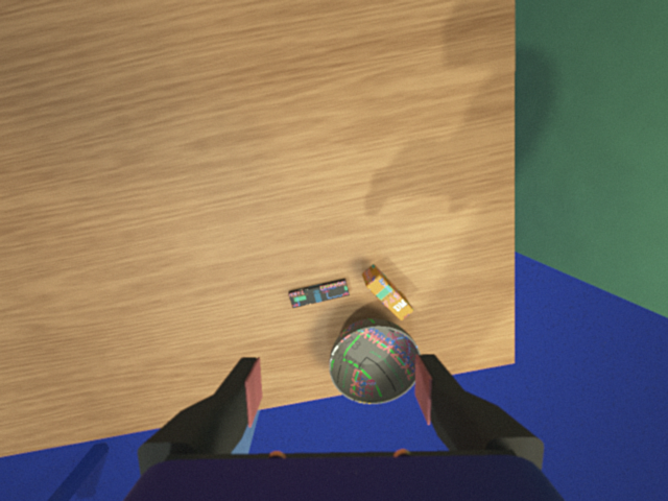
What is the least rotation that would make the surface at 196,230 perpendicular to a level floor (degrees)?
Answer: 90
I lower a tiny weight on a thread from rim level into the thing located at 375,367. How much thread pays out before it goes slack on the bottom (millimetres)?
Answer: 42
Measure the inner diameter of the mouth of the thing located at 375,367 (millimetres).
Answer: 105
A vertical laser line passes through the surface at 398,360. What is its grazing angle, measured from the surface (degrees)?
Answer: 42
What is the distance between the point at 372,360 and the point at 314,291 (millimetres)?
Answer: 129
